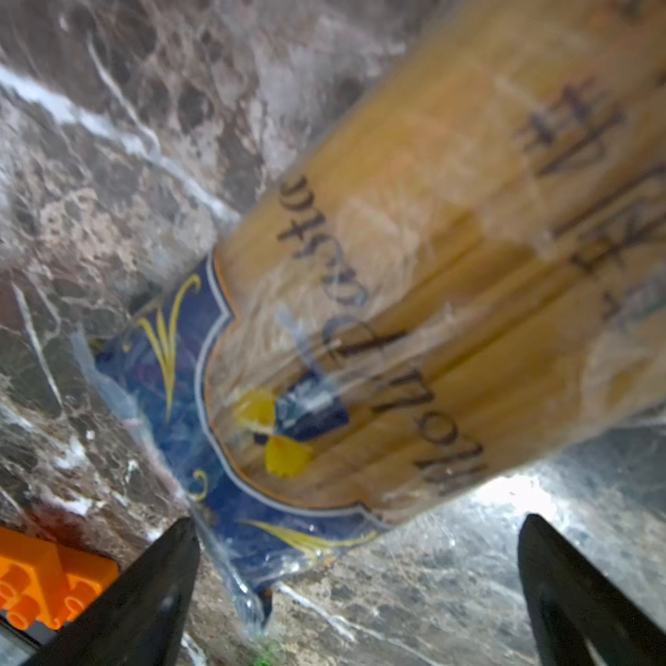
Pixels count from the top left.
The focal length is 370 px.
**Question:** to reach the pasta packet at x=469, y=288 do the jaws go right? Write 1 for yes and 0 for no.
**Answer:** 1

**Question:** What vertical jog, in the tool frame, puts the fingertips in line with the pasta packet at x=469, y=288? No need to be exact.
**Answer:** Up 67 mm

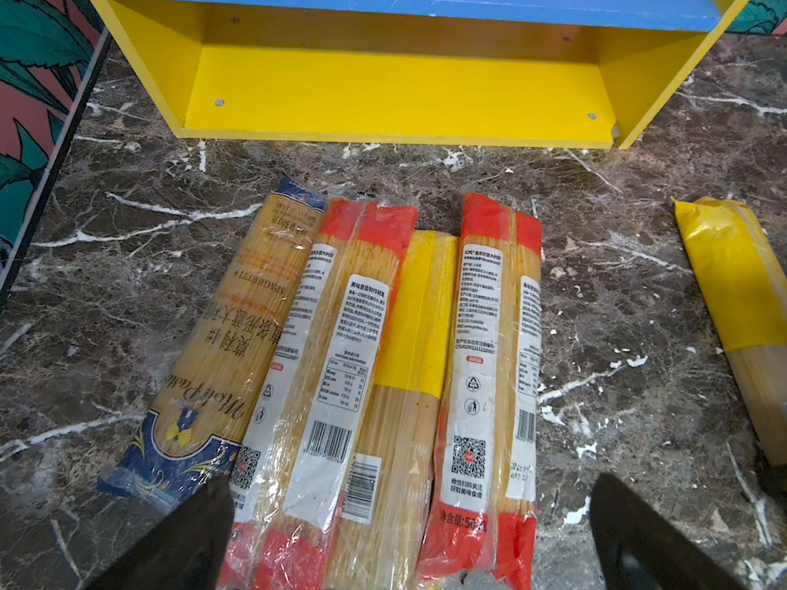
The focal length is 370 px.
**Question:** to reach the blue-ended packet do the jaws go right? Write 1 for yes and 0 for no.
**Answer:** 0

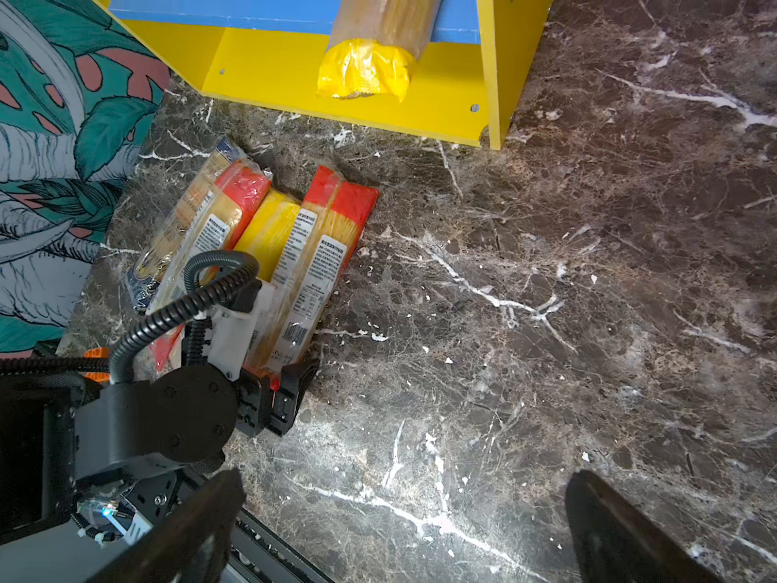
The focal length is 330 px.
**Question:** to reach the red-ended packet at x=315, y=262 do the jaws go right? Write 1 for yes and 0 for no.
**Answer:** 0

